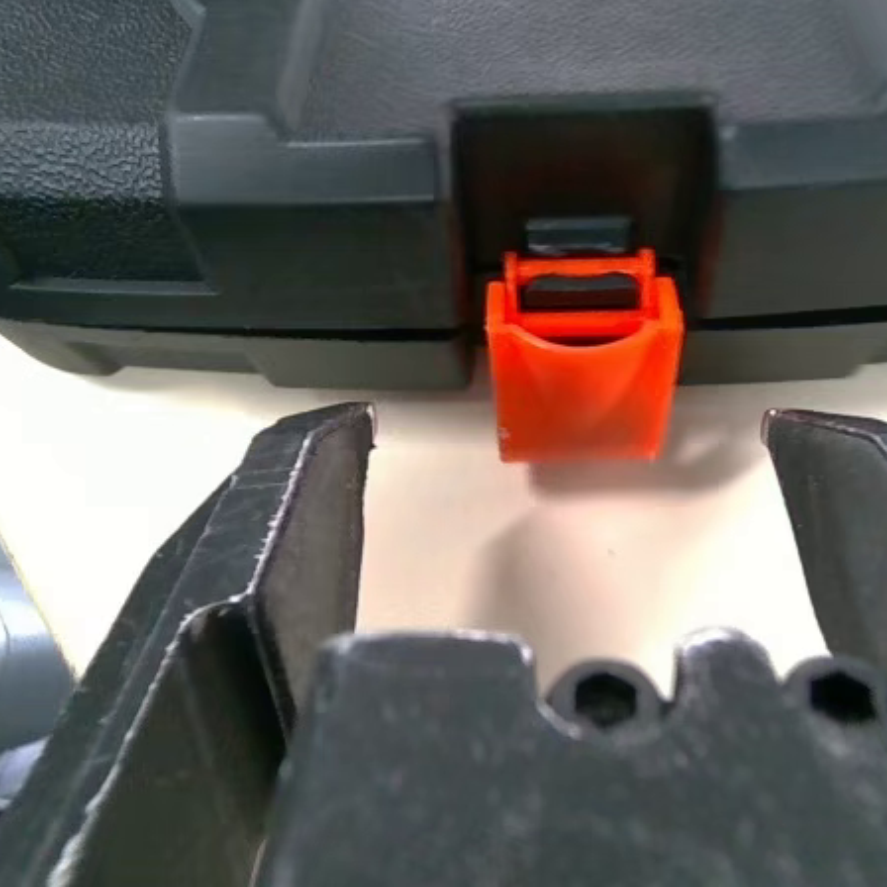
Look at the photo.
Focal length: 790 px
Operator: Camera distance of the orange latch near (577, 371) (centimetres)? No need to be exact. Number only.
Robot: 11
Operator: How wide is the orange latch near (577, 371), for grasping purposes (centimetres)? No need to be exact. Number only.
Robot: 3
